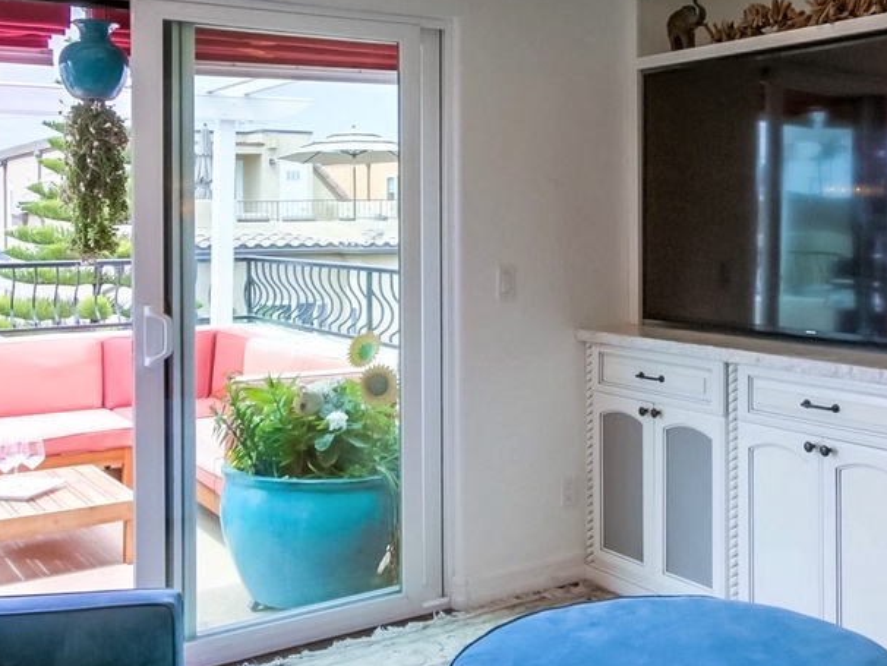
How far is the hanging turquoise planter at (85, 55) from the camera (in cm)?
396.1
